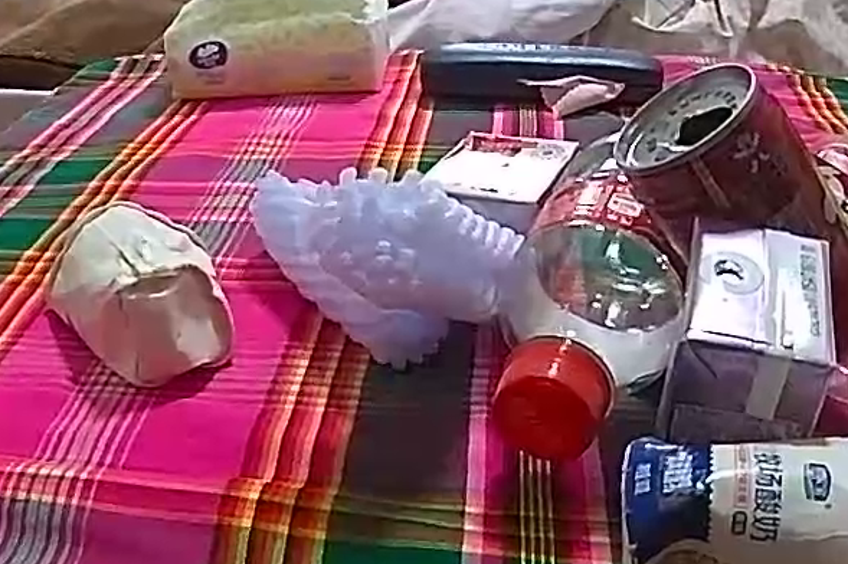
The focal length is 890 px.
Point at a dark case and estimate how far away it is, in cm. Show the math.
Pixel: (544, 72)
Opposite edges: (420, 71), (662, 77)
Span in pixels = sqrt((662 - 420)^2 + (77 - 71)^2) = 242 px
Real span: about 14.4 cm
Depth = focal length * real span / span in pixels = 890 * 14.4 / 242 = 53.0 cm
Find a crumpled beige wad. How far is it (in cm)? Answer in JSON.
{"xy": [141, 295], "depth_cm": 27.5}
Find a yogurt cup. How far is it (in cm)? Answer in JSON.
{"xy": [760, 540], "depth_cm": 17.0}
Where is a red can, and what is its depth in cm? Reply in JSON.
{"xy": [732, 158], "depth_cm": 21.4}
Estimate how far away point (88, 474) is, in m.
0.249
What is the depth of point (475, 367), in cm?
29.8
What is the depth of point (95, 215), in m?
0.328
